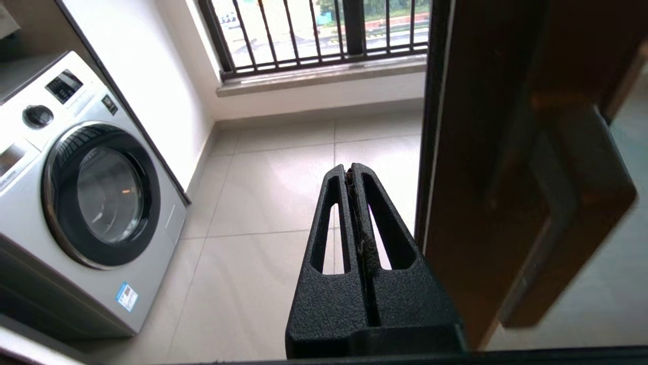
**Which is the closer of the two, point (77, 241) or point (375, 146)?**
Should be point (77, 241).

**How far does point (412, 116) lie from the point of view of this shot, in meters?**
1.80 m, roughly.

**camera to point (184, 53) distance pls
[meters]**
Depth: 1.80 m.

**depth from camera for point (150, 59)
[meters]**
1.52 m from the camera.

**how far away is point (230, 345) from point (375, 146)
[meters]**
Best guess: 1.13 m.

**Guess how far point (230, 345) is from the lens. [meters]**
It's 1.18 m away.

